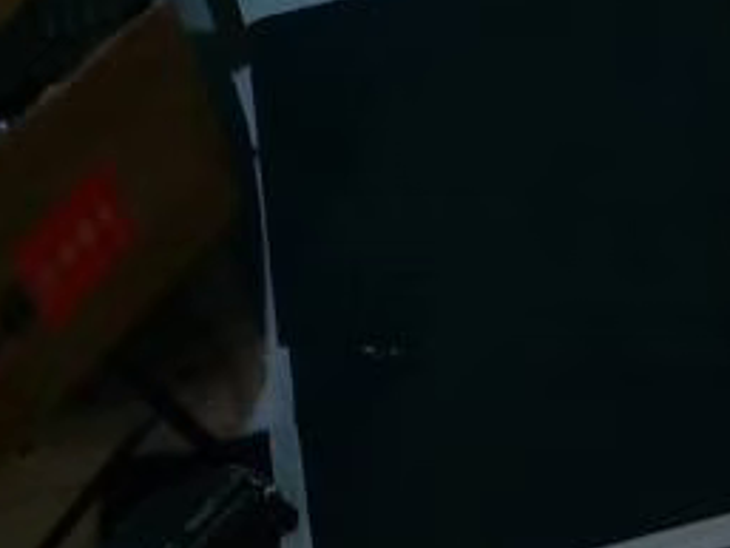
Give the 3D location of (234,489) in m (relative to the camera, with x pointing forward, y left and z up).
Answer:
(0.103, 0.011, -0.019)

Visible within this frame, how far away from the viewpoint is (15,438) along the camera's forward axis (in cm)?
75.2

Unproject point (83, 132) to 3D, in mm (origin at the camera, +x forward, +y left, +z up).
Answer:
(771, 173, 88)

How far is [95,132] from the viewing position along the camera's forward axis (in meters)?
0.78

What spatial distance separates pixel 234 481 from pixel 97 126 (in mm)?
700

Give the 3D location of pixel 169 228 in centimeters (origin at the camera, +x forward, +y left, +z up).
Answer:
(84.7, 13.4, 3.1)

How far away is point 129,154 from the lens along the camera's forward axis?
2.645 feet

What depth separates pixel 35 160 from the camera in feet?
2.43

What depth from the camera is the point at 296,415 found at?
1.28 meters

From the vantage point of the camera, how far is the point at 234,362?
4.348ft

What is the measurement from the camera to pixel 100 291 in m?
0.80

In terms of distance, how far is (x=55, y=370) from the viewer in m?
0.77

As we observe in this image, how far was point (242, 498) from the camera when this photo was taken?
10.3cm
